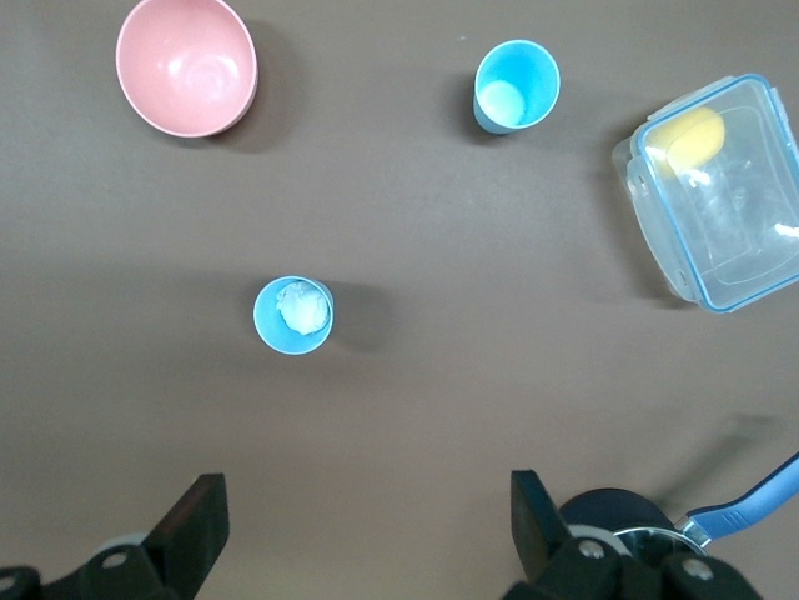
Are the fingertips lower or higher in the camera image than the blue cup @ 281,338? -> lower
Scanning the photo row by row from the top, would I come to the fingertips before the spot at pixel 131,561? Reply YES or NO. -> YES
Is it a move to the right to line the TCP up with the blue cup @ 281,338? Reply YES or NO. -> NO
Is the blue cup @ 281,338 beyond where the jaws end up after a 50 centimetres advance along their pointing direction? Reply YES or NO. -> NO
